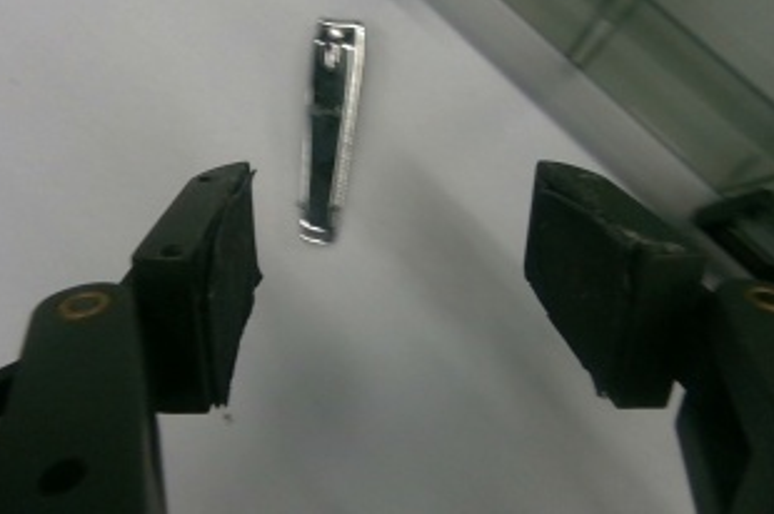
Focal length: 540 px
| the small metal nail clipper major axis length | 5.8 centimetres. |
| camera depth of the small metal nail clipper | 13.6 centimetres. |
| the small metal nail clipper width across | 1.1 centimetres. |
